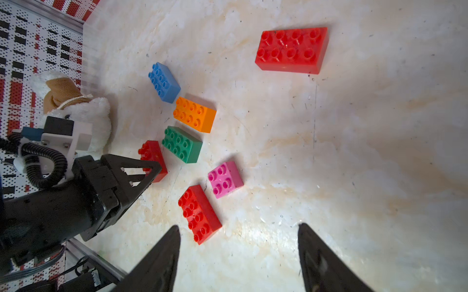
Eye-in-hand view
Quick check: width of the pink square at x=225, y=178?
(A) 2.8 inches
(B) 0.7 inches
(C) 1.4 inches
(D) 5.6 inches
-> C
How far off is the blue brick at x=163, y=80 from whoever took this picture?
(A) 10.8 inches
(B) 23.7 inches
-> A
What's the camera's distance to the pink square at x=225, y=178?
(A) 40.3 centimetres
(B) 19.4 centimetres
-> B
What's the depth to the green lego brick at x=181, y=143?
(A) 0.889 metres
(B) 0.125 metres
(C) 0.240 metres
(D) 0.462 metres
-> C
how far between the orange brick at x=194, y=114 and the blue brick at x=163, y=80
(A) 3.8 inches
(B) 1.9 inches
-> A
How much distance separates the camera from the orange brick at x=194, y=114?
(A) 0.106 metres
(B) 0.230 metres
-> B
